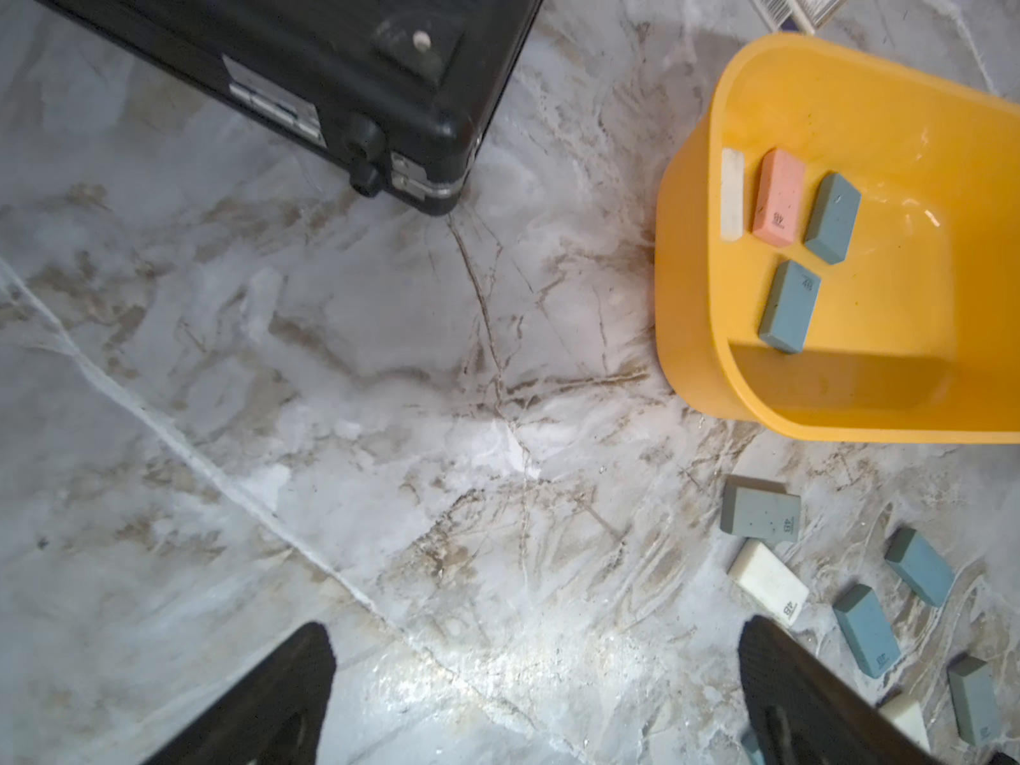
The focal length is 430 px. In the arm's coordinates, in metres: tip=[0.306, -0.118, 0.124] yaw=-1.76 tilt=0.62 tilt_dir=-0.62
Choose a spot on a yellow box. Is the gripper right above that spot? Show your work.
Yellow box: pixel (948, 352)
Spot straight below the gripper: (469, 532)
Gap right in the image ≈ 0.307 m
Gap up in the image ≈ 0.090 m
Image right, in the arm's axes = (cos(yaw), sin(yaw)) = (cos(-1.76), sin(-1.76)) = (-0.188, -0.982)
Image up, in the arm's axes = (-sin(yaw), cos(yaw)) = (0.982, -0.188)
Move = gap right × image right + gap up × image up = 0.307 × (-0.188, -0.982) + 0.090 × (0.982, -0.188) = (0.031, -0.318) m
New position = tip + move = (0.306, -0.118) + (0.031, -0.318) = (0.337, -0.436) m
Length of the move = √(0.031² + (-0.318)²) = 0.320 m
Lined up (within 0.02 m)? 0.320 ≥ 0.02, so no
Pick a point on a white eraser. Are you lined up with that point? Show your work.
White eraser: pixel (762, 575)
Spot straight below the gripper: (469, 532)
Gap right in the image ≈ 0.156 m
Gap up in the image ≈ -0.030 m
Image right, in the arm's axes = (cos(yaw), sin(yaw)) = (cos(-1.76), sin(-1.76)) = (-0.188, -0.982)
Image up, in the arm's axes = (-sin(yaw), cos(yaw)) = (0.982, -0.188)
Move = gap right × image right + gap up × image up = 0.156 × (-0.188, -0.982) + (-0.030) × (0.982, -0.188) = (-0.059, -0.148) m
New position = tip + move = (0.306, -0.118) + (-0.059, -0.148) = (0.247, -0.266) m
Length of the move = √((-0.059)² + (-0.148)²) = 0.159 m
Lined up (within 0.02 m)? 0.159 ≥ 0.02, so no
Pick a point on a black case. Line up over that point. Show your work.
Black case: pixel (379, 81)
Spot straight below the gripper: (469, 532)
Gap right in the image ≈ -0.039 m
Gap up in the image ≈ 0.150 m
Image right, in the arm's axes = (cos(yaw), sin(yaw)) = (cos(-1.76), sin(-1.76)) = (-0.188, -0.982)
Image up, in the arm's axes = (-sin(yaw), cos(yaw)) = (0.982, -0.188)
Move = gap right × image right + gap up × image up = -0.039 × (-0.188, -0.982) + 0.150 × (0.982, -0.188) = (0.155, 0.010) m
New position = tip + move = (0.306, -0.118) + (0.155, 0.010) = (0.461, -0.108) m
Length of the move = √(0.155² + 0.010²) = 0.155 m
Lined up to begin with (within 0.02 m)? 0.155 ≥ 0.02, so no
